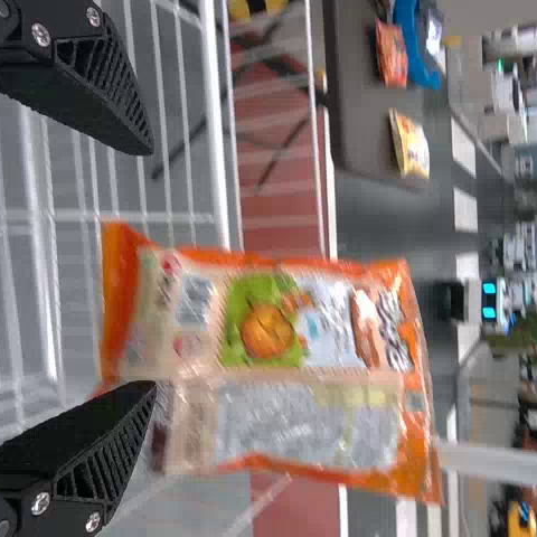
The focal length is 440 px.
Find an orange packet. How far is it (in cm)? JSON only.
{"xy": [391, 54], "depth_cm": 123.3}
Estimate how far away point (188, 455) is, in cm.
23.9
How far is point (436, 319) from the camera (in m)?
4.70
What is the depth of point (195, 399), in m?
0.24
